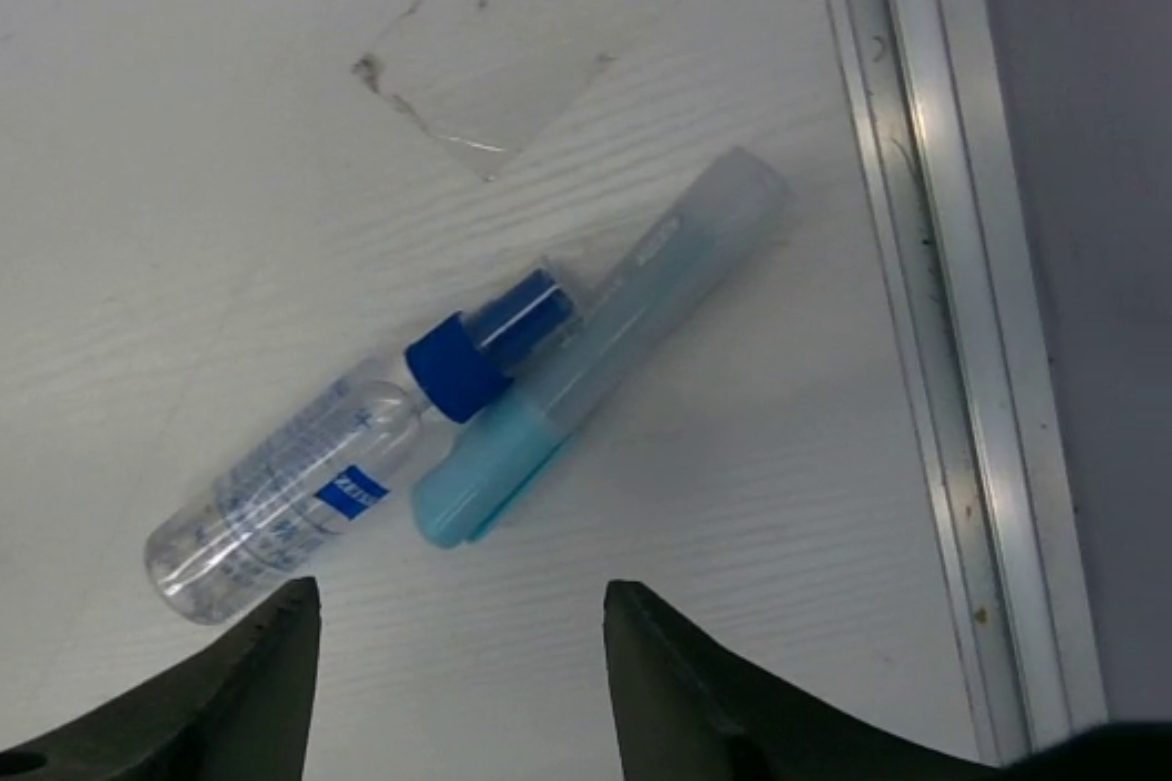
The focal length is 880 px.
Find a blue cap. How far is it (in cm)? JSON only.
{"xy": [465, 362], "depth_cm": 20.2}
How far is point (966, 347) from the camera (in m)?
0.203
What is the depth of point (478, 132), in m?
0.212
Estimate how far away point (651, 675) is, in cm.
11.2
